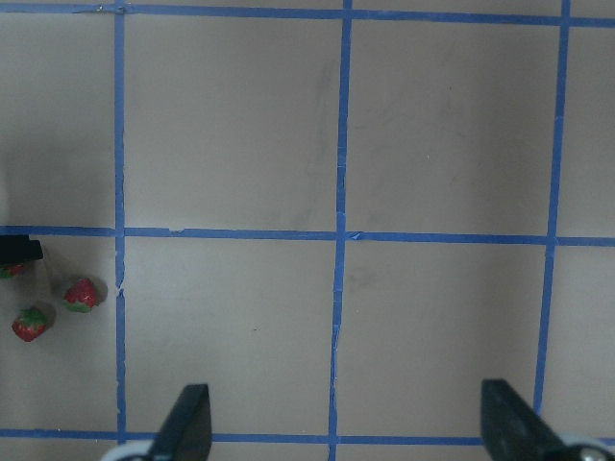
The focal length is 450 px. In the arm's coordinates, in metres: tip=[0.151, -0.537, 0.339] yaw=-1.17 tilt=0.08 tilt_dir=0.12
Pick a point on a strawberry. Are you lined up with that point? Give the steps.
Strawberry: pixel (29, 326)
Going straight down, the gripper lands at: (316, 275)
Offset right in the picture ~ -0.308 m
Offset up in the picture ~ -0.042 m
Picture right, in the arm's axes = (cos(yaw), sin(yaw)) = (cos(-1.17), sin(-1.17)) = (0.390, -0.921)
Picture up, in the arm's axes = (-sin(yaw), cos(yaw)) = (0.921, 0.390)
Move = offset right * picture right + offset up * picture up = -0.308 * (0.390, -0.921) + (-0.042) * (0.921, 0.390) = (-0.159, 0.267) m
Goal = tip + move = (0.151, -0.537) + (-0.159, 0.267) = (-0.008, -0.270) m
Distance to move = sqrt((-0.159)**2 + 0.267**2) = 0.311 m
Lined up (within 0.02 m)? 0.311 >= 0.02, so no
